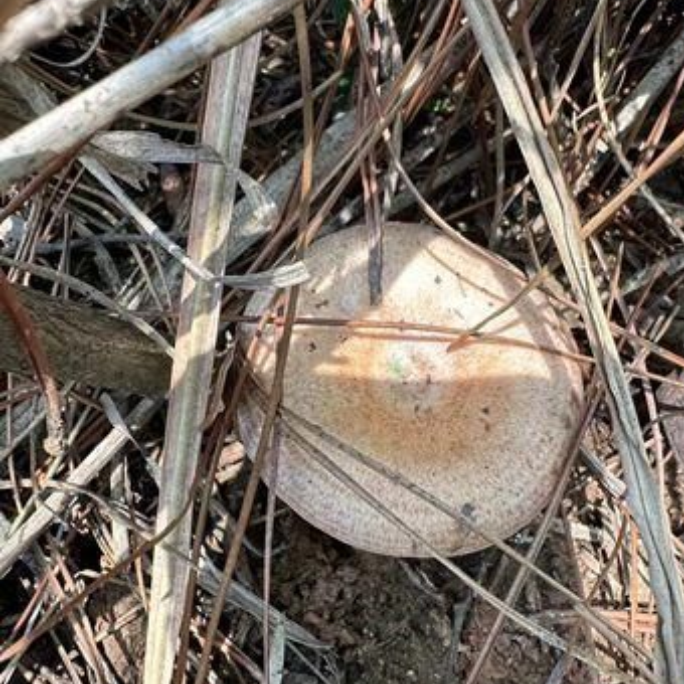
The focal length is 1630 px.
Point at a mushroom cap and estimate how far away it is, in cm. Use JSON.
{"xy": [415, 393], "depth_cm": 32.4}
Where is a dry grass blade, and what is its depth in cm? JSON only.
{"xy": [602, 343], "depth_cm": 29.0}
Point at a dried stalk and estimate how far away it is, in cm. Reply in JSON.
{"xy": [194, 373], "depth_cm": 30.7}
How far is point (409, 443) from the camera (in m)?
0.320
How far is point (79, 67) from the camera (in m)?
0.385
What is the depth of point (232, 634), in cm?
35.6
